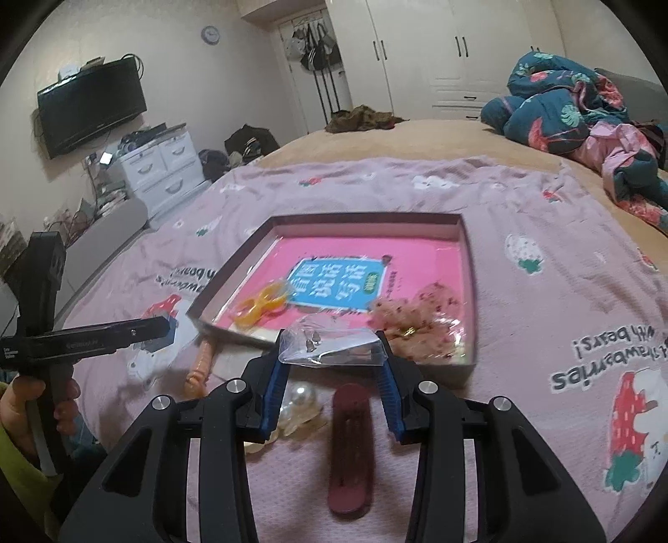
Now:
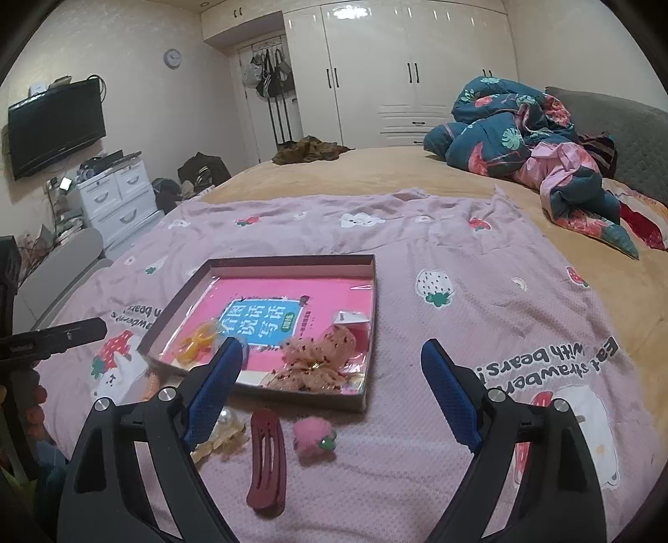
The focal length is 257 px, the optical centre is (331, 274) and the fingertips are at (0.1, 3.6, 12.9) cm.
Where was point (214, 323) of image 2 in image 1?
[283, 284]
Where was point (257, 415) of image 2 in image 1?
[341, 393]
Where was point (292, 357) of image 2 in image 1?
[382, 321]
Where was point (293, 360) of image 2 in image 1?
[383, 324]
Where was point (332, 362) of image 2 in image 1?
[435, 327]
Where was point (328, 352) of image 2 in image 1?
[428, 315]
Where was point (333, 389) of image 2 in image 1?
[443, 357]
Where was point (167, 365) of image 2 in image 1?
[223, 330]
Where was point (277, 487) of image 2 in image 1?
[366, 483]
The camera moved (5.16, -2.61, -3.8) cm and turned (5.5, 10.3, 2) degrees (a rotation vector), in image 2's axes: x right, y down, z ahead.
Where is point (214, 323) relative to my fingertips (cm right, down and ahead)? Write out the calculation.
Match in image 1: (283, 284)
Lens distortion: too large to triangulate
Estimated depth ≈ 33.3 cm
Right of the camera ≈ -16.6 cm
Down from the camera ≈ 7.0 cm
Offset = (right, down, depth) - fingertips = (-16.6, 7.0, 33.3) - (0.1, 3.6, 12.9) = (-16.7, 3.4, 20.4) cm
If I closed now, would that point be between the fingertips? no
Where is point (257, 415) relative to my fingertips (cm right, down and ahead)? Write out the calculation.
Match in image 1: (341, 393)
Lens distortion: too large to triangulate
Estimated depth ≈ 21.7 cm
Right of the camera ≈ -7.3 cm
Down from the camera ≈ 13.9 cm
Offset = (right, down, depth) - fingertips = (-7.3, 13.9, 21.7) - (0.1, 3.6, 12.9) = (-7.4, 10.3, 8.8) cm
If I closed now, would that point be between the fingertips? no
